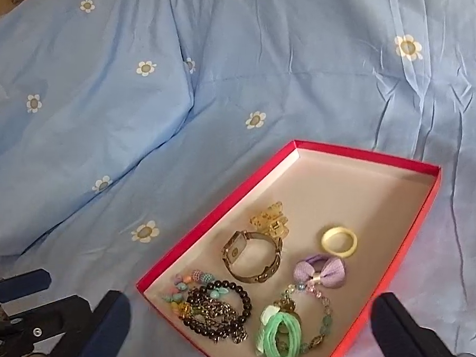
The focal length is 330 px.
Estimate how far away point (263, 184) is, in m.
0.420
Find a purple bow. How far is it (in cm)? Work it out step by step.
Position in the image: (330, 276)
Endpoints: (295, 265), (345, 273)
Size in the image = √((345 - 295)² + (273 - 265)²) = 51 px
Actual size ≈ 4.6 cm
Depth = focal length · actual size / size in the image = 330 · 4.6 / 51 = 29.8 cm
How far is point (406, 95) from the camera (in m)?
0.454
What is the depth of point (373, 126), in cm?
47.8
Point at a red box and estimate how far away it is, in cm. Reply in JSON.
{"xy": [325, 186], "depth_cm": 38.8}
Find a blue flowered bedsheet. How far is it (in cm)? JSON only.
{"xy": [113, 107], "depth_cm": 70.1}
